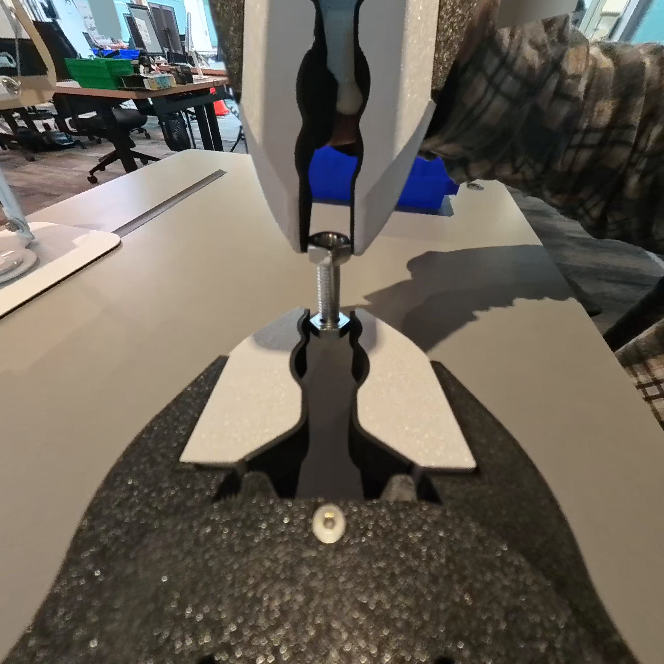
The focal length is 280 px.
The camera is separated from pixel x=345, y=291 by 31 centimetres.
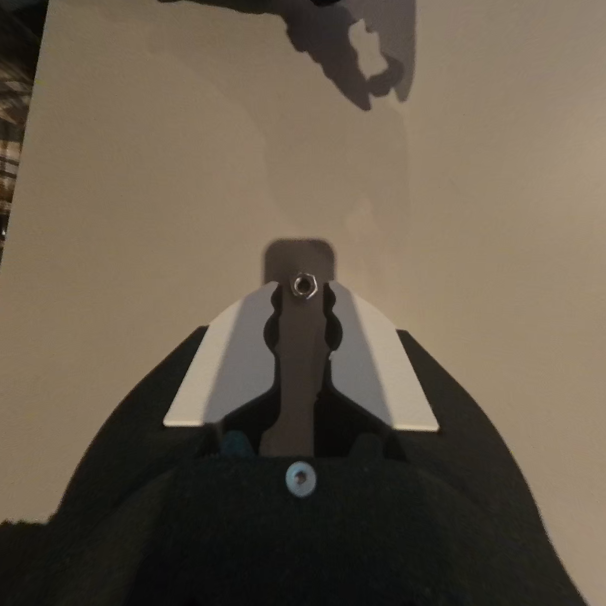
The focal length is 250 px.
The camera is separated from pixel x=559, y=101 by 18 centimetres.
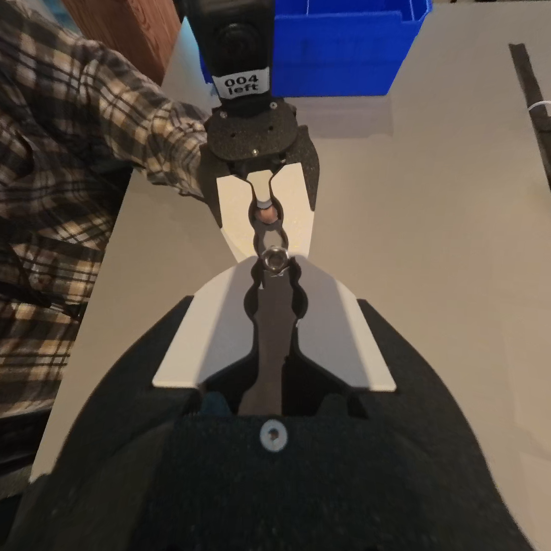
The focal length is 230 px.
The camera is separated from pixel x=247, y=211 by 18 centimetres.
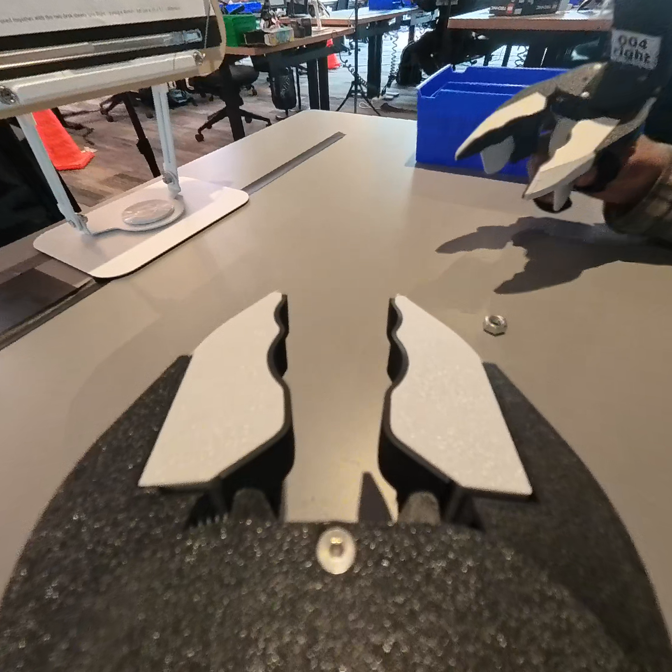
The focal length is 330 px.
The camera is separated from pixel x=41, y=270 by 36 centimetres.
